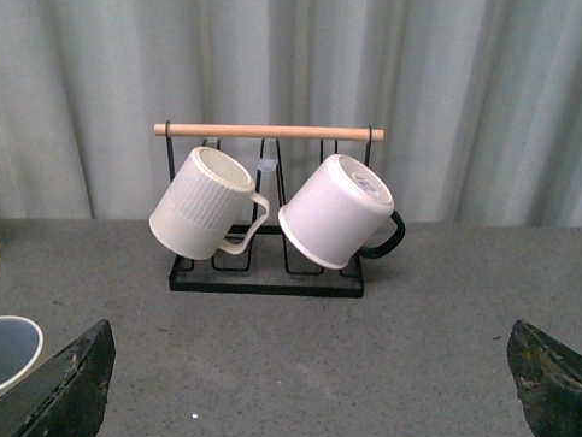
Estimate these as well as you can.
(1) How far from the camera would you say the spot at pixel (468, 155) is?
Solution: Maybe 69.6 cm.
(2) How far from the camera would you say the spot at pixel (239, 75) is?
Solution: Maybe 60.8 cm.
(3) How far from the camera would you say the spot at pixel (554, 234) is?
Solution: Maybe 70.2 cm.
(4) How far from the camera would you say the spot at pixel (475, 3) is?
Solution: Maybe 57.0 cm.
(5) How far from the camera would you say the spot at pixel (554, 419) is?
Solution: Maybe 8.7 cm.
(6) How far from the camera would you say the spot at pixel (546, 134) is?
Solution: Maybe 65.6 cm.
